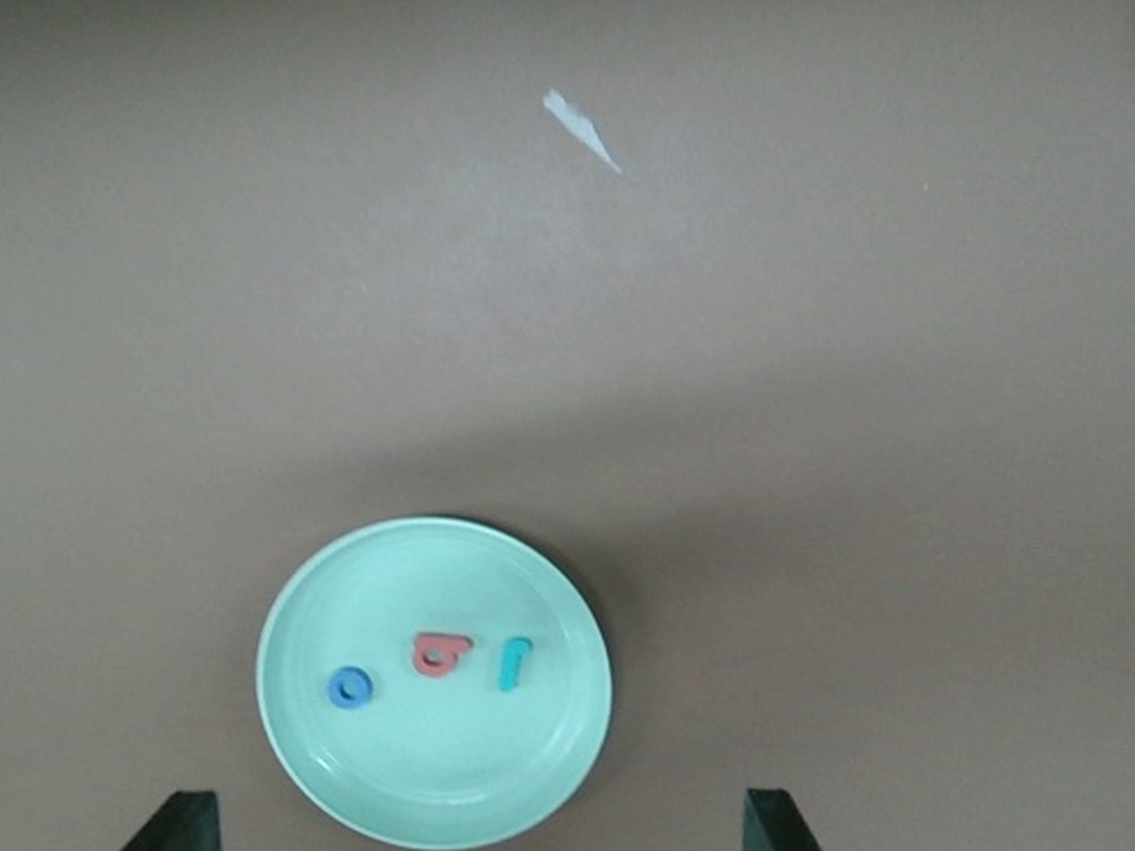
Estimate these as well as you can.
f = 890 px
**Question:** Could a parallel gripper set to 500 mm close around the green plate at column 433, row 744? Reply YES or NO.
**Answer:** YES

